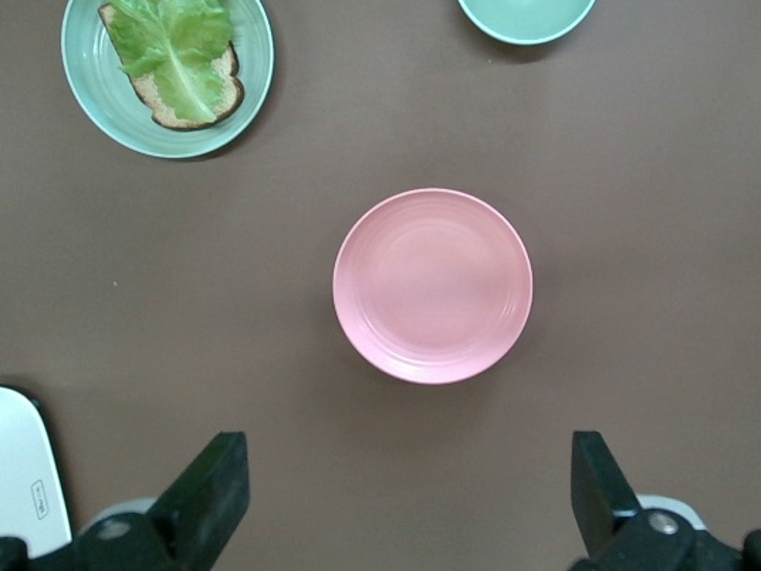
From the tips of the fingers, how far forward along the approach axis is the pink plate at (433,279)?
40.2 cm ahead.
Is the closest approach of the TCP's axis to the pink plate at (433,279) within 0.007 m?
nope
